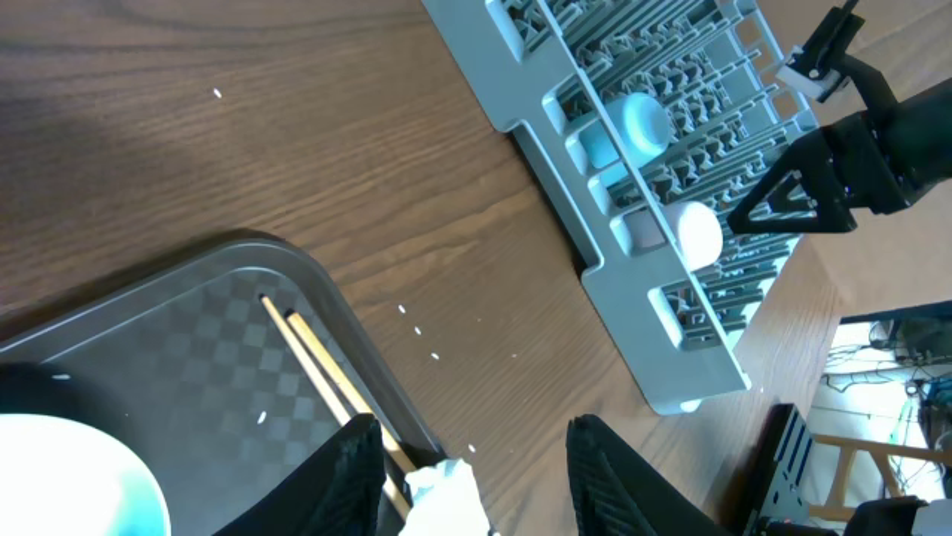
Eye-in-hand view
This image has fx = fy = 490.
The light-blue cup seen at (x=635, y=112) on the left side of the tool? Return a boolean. false
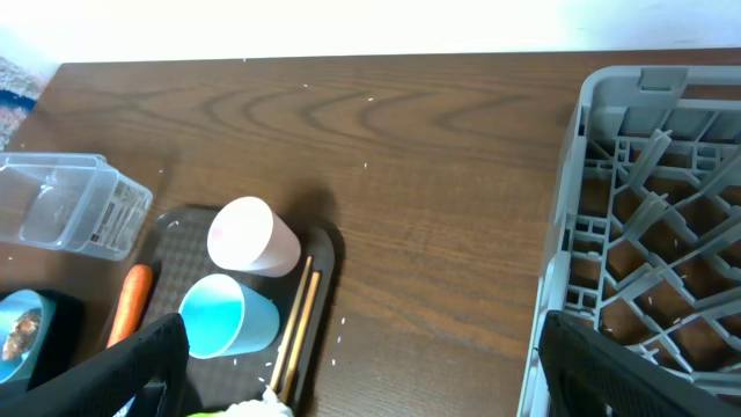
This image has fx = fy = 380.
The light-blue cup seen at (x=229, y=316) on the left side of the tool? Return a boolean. true
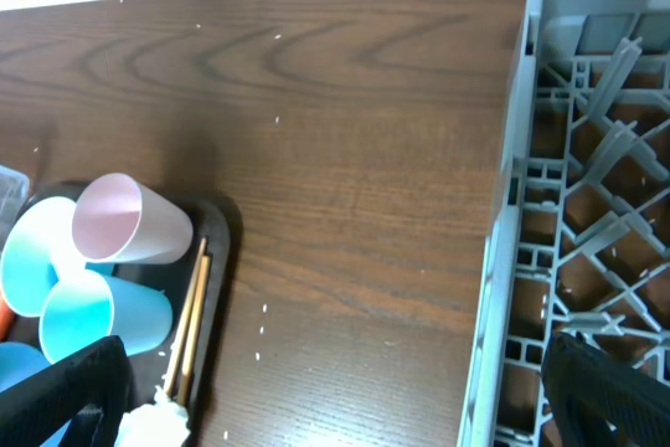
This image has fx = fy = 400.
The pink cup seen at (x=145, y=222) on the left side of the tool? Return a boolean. true
